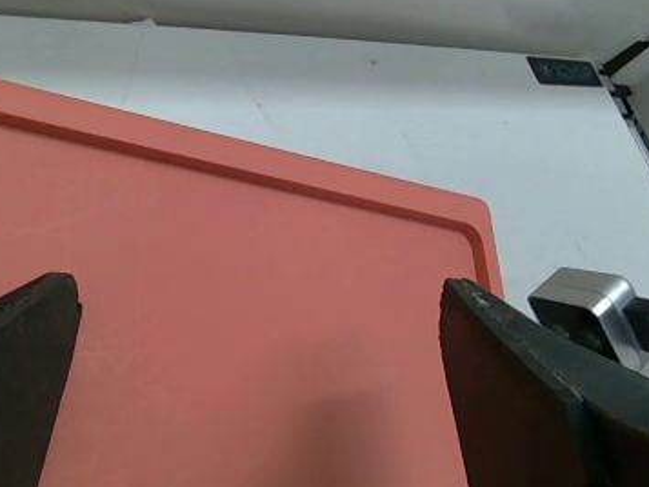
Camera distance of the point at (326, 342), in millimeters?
179 mm.
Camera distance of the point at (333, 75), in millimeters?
559 mm.
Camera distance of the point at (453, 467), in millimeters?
186 mm.
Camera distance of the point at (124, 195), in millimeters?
164 mm.
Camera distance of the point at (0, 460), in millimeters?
110 mm.
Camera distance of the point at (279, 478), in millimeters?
160 mm.
